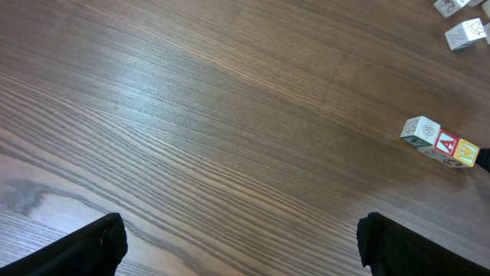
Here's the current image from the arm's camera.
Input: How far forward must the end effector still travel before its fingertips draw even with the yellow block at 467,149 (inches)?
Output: 8.6
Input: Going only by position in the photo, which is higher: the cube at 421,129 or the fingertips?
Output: The cube at 421,129
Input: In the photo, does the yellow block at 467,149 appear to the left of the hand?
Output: No
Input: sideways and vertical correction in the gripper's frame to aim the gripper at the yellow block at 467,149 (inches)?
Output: right: 11.7, then down: 3.4
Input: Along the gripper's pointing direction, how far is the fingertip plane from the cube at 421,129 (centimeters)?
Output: 22.9
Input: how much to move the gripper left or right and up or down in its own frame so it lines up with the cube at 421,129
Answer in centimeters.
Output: right: 23.4, then down: 6.0
